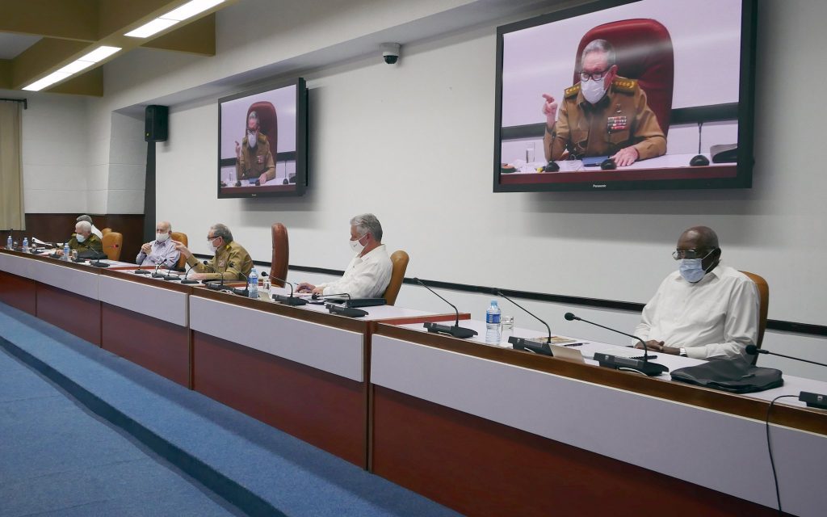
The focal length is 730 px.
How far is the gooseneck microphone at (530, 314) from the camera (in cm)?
242.7
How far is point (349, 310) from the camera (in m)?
3.248
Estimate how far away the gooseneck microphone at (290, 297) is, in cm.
357.6
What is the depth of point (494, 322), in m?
2.787
